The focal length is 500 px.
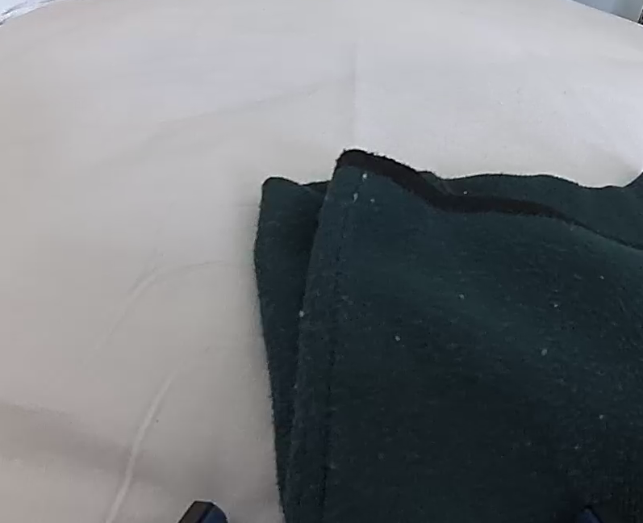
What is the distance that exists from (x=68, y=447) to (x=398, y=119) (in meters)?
0.23

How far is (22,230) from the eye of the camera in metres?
0.18

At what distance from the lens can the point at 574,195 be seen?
0.646 feet

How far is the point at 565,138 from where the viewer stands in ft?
0.92

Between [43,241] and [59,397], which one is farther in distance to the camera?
[43,241]

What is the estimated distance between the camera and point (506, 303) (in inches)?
4.98

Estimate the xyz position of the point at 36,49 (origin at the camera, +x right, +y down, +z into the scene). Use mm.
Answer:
(-321, -253, 450)

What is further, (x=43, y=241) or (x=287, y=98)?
(x=287, y=98)

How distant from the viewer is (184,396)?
12.4 centimetres

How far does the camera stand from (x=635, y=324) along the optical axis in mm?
118

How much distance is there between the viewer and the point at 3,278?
158 mm

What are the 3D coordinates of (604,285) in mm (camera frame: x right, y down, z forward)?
(83, 4, 129)

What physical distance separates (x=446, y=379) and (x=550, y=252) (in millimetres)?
63

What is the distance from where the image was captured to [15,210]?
0.19m

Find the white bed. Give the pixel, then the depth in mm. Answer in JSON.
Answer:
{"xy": [76, 219], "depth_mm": 184}

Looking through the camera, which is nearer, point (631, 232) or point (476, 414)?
point (476, 414)

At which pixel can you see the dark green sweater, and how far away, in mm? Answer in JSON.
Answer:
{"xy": [599, 395], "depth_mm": 101}

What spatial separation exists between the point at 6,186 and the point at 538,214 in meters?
0.24

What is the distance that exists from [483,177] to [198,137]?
0.448 ft
